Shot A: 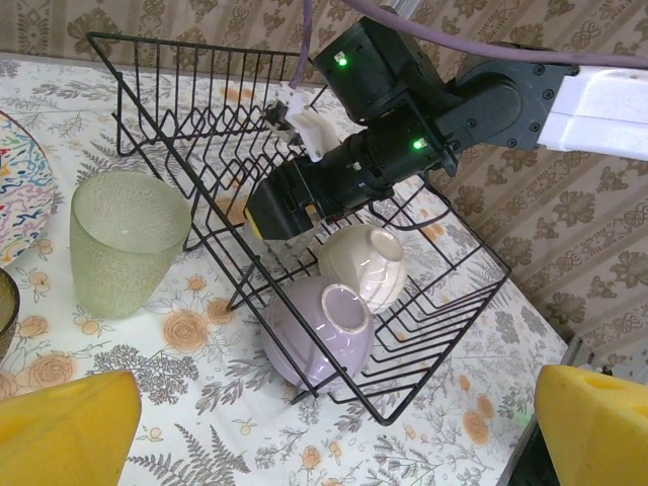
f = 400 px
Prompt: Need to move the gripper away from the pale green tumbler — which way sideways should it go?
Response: right

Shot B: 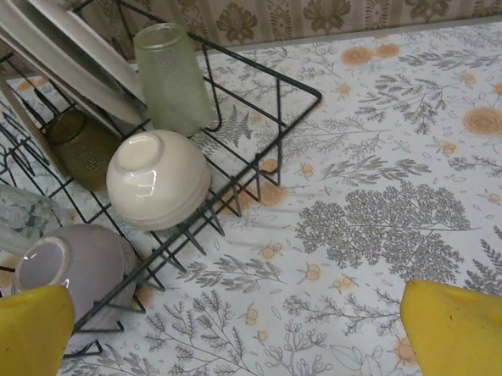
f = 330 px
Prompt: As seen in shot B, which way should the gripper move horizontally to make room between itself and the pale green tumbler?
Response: right

